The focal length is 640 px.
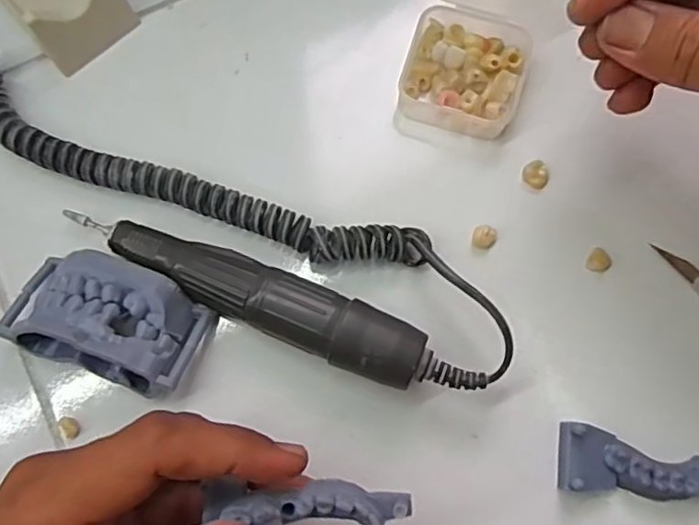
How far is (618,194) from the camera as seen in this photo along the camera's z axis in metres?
0.310

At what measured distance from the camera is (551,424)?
28.0 cm

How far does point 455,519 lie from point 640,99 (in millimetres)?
184

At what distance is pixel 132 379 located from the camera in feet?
0.878

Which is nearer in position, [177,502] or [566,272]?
[177,502]

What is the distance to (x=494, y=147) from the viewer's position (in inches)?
12.27

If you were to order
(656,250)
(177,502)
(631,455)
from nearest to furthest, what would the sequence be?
1. (177,502)
2. (631,455)
3. (656,250)

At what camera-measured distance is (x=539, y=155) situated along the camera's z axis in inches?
12.18

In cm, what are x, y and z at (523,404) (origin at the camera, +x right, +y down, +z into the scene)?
(7.6, 6.2, 28.2)

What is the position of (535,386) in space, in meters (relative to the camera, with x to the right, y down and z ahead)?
(0.082, 0.054, 0.284)

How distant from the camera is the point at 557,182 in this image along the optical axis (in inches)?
12.14

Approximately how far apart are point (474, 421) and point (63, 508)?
0.165 meters

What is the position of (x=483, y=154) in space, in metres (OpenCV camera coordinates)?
(0.064, -0.052, 0.311)

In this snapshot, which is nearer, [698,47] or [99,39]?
[698,47]

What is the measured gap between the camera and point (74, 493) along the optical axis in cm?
19.4

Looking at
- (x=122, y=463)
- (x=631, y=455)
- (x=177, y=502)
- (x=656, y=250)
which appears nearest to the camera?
(x=122, y=463)

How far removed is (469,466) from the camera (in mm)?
274

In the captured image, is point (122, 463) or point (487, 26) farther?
point (487, 26)

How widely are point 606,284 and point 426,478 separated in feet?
0.395

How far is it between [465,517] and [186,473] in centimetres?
12.6

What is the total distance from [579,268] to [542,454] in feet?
0.282

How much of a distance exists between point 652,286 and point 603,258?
0.026 metres

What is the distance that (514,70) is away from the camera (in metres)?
0.313
